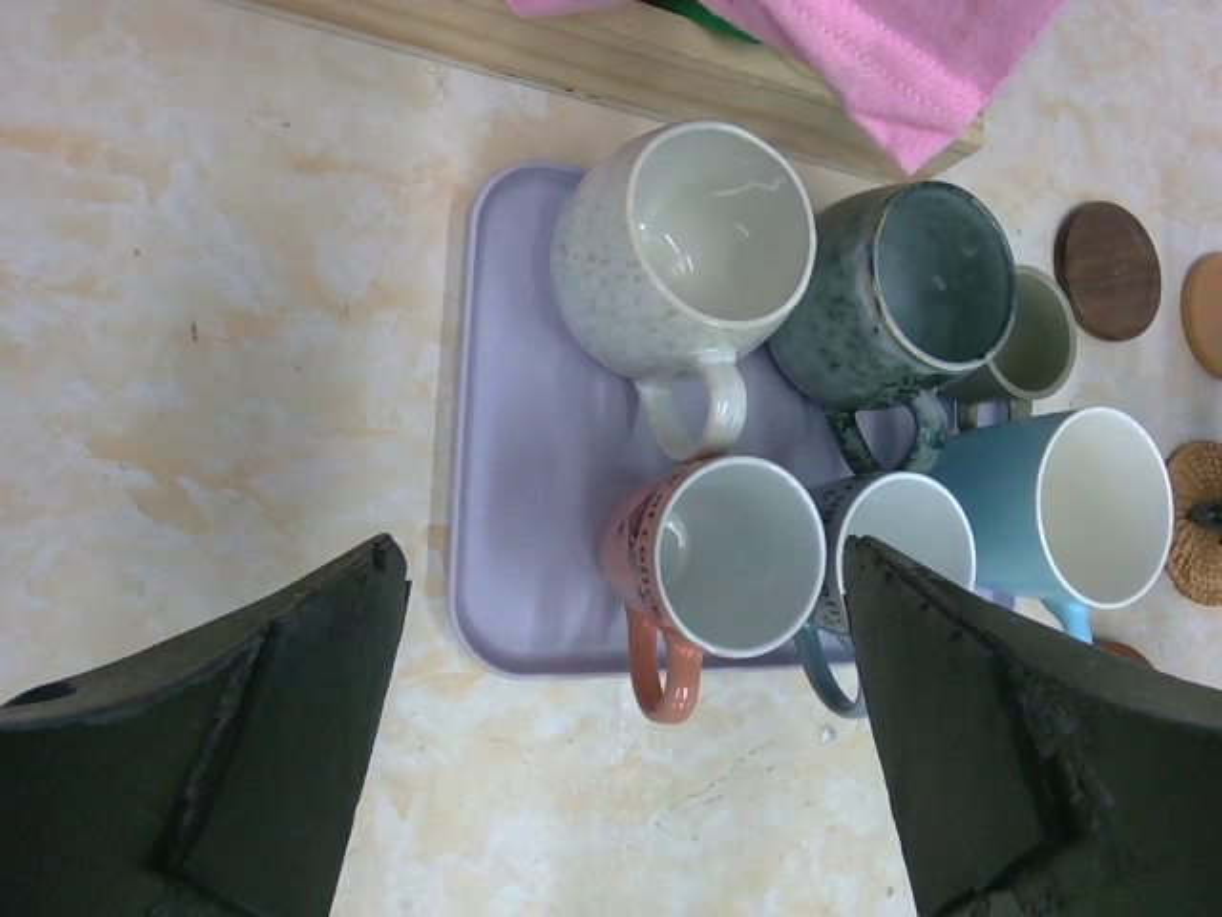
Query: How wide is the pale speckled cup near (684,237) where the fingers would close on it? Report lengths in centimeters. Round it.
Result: 9 cm
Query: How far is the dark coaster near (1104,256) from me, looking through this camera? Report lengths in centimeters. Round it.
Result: 46 cm
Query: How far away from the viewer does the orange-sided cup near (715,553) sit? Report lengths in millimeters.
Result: 318 mm
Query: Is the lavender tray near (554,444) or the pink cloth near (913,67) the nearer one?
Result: The pink cloth
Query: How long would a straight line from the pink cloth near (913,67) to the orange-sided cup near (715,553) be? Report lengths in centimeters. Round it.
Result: 21 cm
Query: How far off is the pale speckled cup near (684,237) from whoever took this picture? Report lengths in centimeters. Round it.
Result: 33 cm
